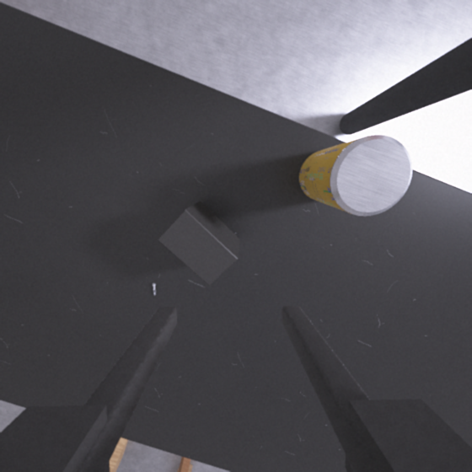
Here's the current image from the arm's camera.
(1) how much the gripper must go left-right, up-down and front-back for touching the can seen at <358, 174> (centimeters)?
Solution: 10.6 centimetres to the right, 9.9 centimetres up, 4.1 centimetres forward
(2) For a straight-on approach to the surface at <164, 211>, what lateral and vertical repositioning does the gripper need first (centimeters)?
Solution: 9.6 centimetres to the left, 7.1 centimetres up
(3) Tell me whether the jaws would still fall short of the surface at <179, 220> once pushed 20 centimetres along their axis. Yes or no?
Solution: No
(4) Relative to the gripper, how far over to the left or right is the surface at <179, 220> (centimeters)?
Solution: 5.6 centimetres to the left
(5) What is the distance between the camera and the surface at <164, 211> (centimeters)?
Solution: 31.9 centimetres
